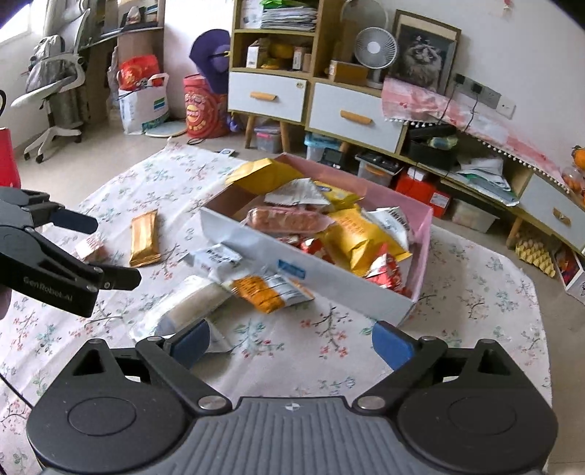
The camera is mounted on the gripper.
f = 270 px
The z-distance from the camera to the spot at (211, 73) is 1.019 metres.
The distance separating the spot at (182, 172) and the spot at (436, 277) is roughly 0.442 metres.
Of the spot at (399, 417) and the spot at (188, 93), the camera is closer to the spot at (399, 417).
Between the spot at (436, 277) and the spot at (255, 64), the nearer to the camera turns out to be the spot at (436, 277).
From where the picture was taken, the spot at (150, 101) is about 1.250 metres away.
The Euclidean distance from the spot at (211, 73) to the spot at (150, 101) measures 0.523 metres.
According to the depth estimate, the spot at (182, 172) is 0.439 metres from the camera.
